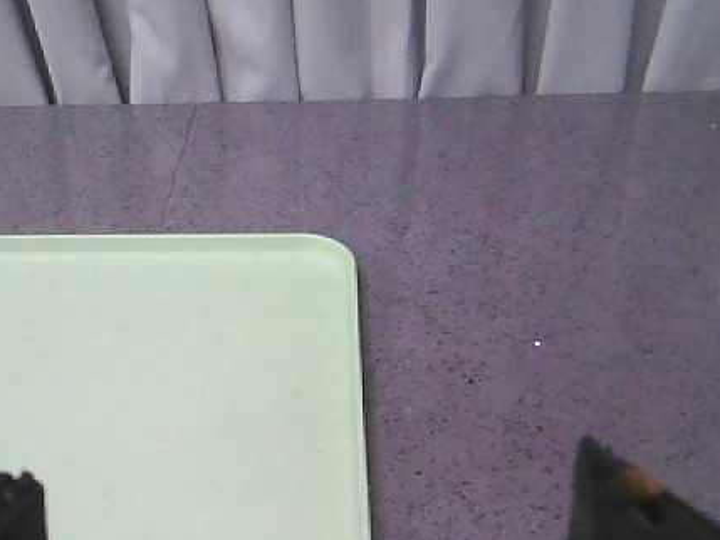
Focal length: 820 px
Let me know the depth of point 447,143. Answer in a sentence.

Point 447,143 sits 65.3cm from the camera.

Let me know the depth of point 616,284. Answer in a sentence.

Point 616,284 sits 50.1cm from the camera.

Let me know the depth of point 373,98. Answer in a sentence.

Point 373,98 sits 72.8cm from the camera.

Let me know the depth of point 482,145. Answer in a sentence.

Point 482,145 sits 65.0cm from the camera.

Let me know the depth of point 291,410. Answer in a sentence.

Point 291,410 sits 40.6cm from the camera.

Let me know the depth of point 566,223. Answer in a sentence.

Point 566,223 sits 55.6cm from the camera.

